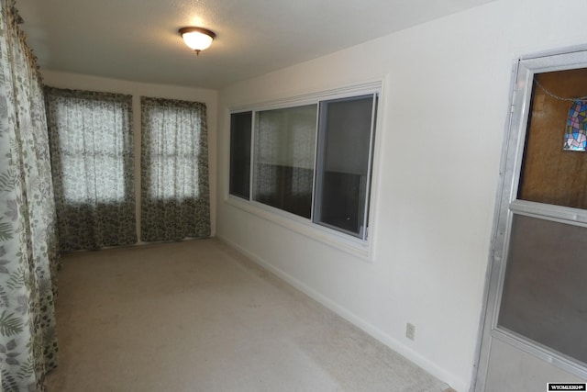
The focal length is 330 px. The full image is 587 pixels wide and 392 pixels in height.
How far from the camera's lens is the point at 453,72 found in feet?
6.79

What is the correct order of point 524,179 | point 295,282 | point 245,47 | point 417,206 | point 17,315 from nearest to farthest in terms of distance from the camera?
1. point 17,315
2. point 524,179
3. point 417,206
4. point 245,47
5. point 295,282

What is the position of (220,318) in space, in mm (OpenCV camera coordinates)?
(-649, 1085, 2951)

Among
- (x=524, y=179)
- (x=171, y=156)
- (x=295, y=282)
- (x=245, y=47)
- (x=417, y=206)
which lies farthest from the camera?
(x=171, y=156)

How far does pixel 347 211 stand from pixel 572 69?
1843mm

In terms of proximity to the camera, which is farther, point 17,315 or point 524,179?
point 524,179

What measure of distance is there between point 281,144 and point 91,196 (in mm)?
2721

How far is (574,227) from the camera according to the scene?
1.63 metres

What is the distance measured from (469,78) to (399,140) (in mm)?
595

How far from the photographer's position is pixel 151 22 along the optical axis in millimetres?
2408

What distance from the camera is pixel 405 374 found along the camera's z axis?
2.27 meters

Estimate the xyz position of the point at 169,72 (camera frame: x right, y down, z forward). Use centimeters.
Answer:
(-153, -151, 408)

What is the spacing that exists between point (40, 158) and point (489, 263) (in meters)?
3.54

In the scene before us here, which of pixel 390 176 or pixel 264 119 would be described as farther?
pixel 264 119

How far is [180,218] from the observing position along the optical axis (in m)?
5.19

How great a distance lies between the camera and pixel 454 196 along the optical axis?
6.84 feet

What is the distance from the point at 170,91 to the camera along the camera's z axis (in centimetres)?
493

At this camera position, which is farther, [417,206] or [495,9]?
[417,206]

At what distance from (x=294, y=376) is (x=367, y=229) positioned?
1246mm

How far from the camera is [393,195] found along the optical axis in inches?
97.7

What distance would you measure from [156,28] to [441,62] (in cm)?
208

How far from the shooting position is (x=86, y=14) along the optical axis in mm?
2311

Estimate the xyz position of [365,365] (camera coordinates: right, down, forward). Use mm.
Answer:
(509, 1200, 2346)
